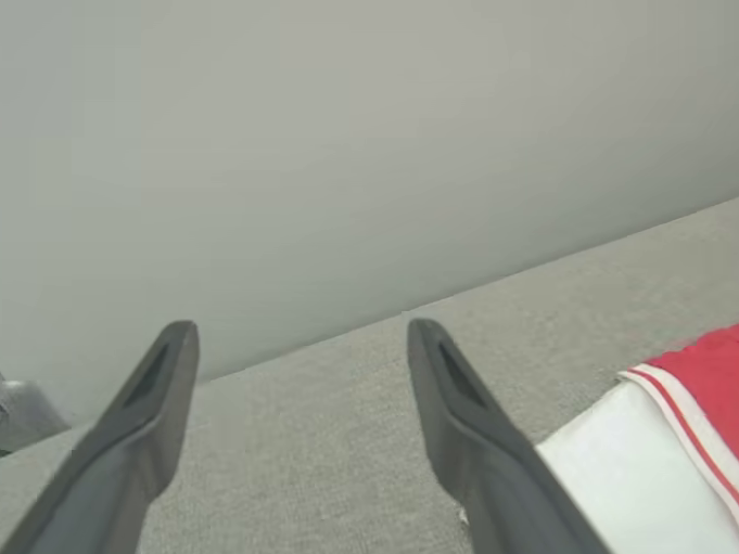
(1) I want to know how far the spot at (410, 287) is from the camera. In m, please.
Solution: I'd estimate 0.659m.
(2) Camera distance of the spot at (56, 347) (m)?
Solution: Looks like 0.538m.
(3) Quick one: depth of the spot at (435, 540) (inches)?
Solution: 9.8in from the camera.
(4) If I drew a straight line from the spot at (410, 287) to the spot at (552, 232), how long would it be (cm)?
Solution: Straight line: 18.3cm.
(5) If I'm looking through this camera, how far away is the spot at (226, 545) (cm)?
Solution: Roughly 25.6cm from the viewpoint.
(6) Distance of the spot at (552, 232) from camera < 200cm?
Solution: yes
